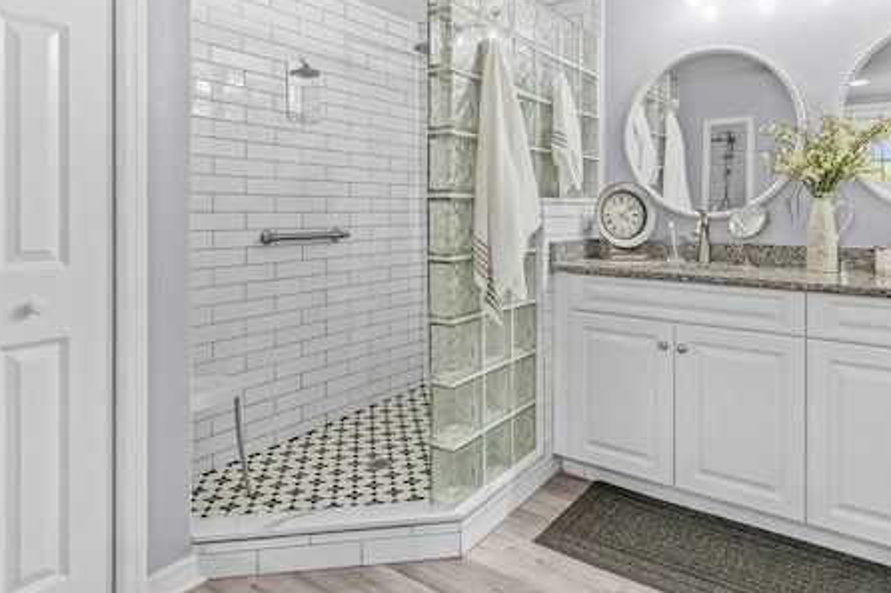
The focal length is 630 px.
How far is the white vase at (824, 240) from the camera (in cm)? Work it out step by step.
Endpoints: (823, 197), (821, 273)
Real size ≈ 30.3 cm
Apparent size = √((823 − 821)² + (273 − 197)²) = 76 px
Distance from the camera = focal length × real size ÷ apparent size = 630 × 30.3 ÷ 76 = 251.2 cm
